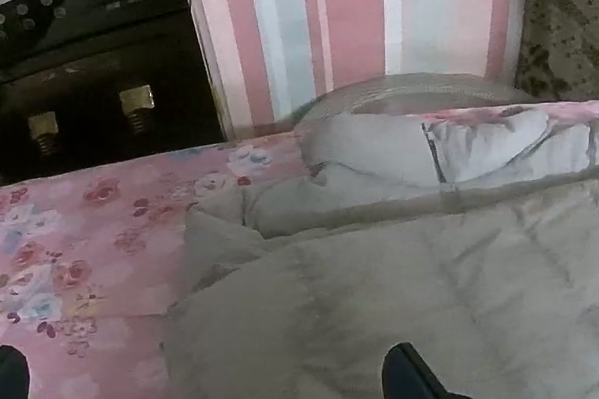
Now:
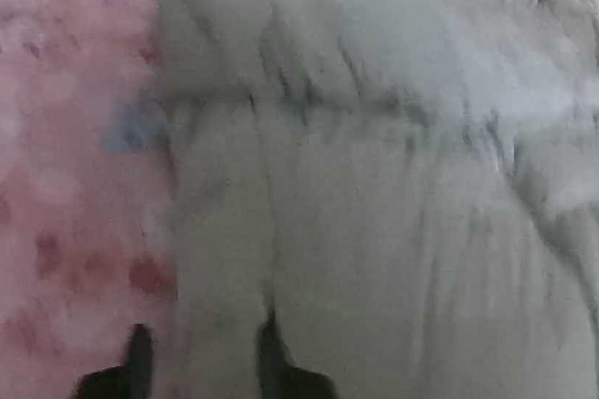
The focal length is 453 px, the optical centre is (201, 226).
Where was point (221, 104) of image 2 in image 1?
out of view
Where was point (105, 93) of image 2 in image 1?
out of view
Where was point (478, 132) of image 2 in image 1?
out of view
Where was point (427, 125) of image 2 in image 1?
out of view
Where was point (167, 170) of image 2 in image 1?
out of view
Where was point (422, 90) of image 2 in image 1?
out of view
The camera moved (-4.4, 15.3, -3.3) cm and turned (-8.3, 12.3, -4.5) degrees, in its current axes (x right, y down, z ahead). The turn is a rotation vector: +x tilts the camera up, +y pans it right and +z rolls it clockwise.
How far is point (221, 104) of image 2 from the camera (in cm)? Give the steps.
Match in image 1: out of view, so can't triangulate
Depth ≈ 21.7 cm
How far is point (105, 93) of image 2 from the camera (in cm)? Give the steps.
Match in image 1: out of view, so can't triangulate
Depth ≈ 27.9 cm
